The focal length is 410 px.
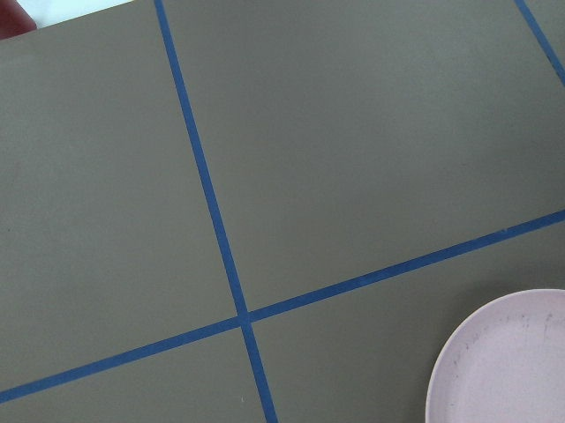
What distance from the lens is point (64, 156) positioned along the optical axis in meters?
0.459

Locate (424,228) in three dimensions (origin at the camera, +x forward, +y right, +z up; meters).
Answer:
(0.417, 0.143, -0.015)

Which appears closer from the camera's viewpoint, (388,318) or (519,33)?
(388,318)

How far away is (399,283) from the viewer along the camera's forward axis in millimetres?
404

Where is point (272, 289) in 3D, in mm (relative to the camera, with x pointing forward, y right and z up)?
(408, -11, -75)

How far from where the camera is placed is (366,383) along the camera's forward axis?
1.248 ft

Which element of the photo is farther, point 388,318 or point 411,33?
point 411,33

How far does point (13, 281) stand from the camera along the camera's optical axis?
42.3 cm

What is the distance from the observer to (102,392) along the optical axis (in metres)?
0.389

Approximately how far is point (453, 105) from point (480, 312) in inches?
8.86

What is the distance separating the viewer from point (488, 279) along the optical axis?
401mm

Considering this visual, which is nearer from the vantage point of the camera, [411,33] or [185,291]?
[185,291]

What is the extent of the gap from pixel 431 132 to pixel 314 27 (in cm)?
18.7

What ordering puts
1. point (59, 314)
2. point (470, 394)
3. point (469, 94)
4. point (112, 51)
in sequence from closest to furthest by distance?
point (470, 394), point (59, 314), point (469, 94), point (112, 51)

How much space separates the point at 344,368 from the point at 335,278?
0.084 meters

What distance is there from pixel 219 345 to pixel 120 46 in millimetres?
370

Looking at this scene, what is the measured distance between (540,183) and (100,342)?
47.3 centimetres

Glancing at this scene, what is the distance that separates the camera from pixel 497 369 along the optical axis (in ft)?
1.226

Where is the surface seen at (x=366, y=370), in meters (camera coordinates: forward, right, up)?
(0.384, 0.078, -0.147)

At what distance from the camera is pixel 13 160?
461mm

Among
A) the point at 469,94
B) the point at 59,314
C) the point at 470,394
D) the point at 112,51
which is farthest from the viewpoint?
the point at 112,51

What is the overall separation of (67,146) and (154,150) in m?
0.101

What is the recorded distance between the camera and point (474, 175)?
42.9 centimetres
